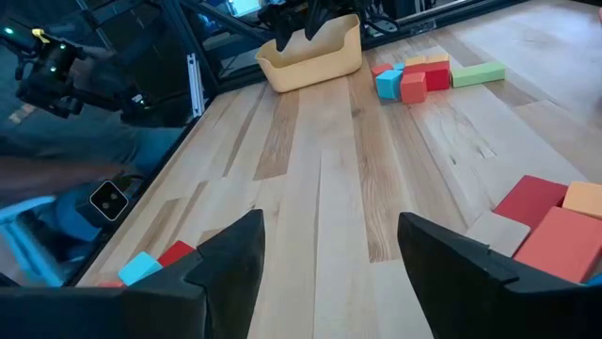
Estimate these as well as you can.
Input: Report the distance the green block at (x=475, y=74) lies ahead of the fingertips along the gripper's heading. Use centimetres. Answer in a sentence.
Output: Depth-wise, along the approach, the green block at (x=475, y=74) lies in front of the fingers by 32.7 centimetres.
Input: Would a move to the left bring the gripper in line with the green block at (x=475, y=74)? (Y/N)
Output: N
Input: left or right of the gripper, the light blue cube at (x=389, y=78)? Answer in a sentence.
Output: The lateral correction needed for the light blue cube at (x=389, y=78) is to the right.
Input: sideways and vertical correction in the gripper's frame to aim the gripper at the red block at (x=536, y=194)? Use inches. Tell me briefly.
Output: It's 6.4 inches to the right and 1.5 inches down.
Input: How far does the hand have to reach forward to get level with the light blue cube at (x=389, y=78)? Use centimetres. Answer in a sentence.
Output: The fingertips would come level with the light blue cube at (x=389, y=78) after a forward move of 35.9 centimetres.
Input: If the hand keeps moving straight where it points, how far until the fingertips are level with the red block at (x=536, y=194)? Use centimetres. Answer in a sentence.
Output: Depth-wise, along the approach, the red block at (x=536, y=194) lies in front of the fingers by 10.9 centimetres.
